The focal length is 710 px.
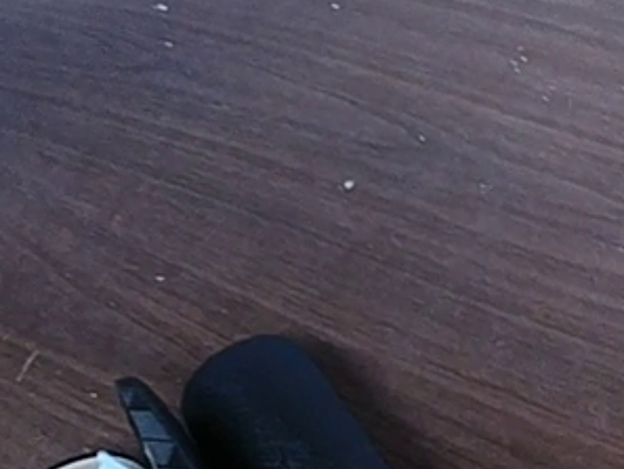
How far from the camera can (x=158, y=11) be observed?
0.533 metres

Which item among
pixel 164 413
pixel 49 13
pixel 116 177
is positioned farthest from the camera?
pixel 49 13

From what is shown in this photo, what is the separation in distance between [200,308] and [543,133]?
216 millimetres

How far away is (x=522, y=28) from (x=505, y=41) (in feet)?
0.066

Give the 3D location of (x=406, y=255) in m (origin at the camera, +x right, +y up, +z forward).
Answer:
(0.047, -0.010, 0.354)

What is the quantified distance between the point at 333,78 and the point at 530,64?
12.8cm

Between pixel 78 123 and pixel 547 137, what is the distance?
0.299m

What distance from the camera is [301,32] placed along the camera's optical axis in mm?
486

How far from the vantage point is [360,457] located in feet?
0.836

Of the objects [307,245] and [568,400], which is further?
[307,245]

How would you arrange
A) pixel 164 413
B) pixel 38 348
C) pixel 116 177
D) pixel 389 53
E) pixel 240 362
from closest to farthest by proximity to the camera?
pixel 164 413 < pixel 240 362 < pixel 38 348 < pixel 116 177 < pixel 389 53

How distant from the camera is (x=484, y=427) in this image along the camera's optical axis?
0.291 metres

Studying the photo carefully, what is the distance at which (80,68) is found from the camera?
500 mm

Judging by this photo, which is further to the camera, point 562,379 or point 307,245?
point 307,245

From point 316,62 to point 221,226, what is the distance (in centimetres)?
14.4

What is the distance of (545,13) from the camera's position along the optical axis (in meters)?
0.473

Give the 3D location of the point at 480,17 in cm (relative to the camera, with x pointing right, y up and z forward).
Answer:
(11.5, 15.3, 47.6)

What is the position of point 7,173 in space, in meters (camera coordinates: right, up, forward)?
(-0.200, 0.042, 0.439)

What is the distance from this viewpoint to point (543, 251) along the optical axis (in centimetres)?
34.4

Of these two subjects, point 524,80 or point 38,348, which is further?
point 524,80

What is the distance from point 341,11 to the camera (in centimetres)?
49.8

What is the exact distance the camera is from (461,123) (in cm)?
40.9

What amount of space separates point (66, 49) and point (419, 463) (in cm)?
41.1
